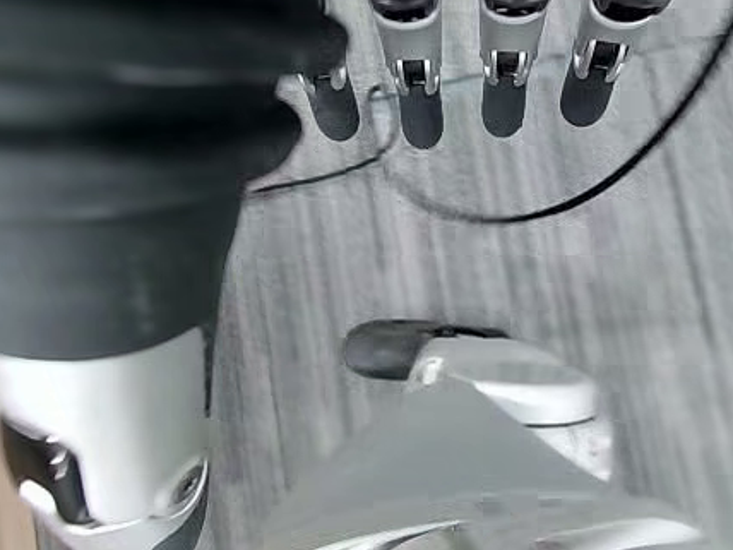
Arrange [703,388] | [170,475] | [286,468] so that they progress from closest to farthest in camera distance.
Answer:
1. [170,475]
2. [703,388]
3. [286,468]

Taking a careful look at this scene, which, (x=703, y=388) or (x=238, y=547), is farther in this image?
(x=238, y=547)

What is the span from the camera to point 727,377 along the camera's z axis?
555 millimetres

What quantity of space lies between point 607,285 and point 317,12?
0.596m

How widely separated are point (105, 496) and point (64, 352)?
31 mm

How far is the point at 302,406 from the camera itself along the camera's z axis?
65.9cm

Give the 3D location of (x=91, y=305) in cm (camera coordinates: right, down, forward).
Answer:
(-3.1, 0.3, 6.4)

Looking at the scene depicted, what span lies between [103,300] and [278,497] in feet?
2.149

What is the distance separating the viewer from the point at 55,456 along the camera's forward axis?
0.080 metres

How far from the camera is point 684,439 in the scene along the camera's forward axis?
22.15 inches

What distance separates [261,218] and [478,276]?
0.927 ft

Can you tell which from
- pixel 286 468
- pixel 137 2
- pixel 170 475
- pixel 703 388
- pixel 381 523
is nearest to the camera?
pixel 137 2

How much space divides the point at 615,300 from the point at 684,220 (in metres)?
0.117

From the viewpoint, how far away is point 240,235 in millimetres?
694

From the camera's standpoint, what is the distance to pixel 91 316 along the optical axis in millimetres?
66

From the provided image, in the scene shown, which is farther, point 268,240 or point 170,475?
point 268,240

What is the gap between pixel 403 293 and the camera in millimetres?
639

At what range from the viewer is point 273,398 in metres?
0.668

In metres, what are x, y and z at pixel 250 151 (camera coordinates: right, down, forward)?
(-0.013, -0.014, 0.063)

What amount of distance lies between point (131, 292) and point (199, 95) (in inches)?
0.96

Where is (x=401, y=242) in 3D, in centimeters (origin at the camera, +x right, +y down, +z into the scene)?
(4.3, -4.0, 64.5)

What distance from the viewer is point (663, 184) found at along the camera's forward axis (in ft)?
1.908

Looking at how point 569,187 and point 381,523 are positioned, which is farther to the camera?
point 569,187
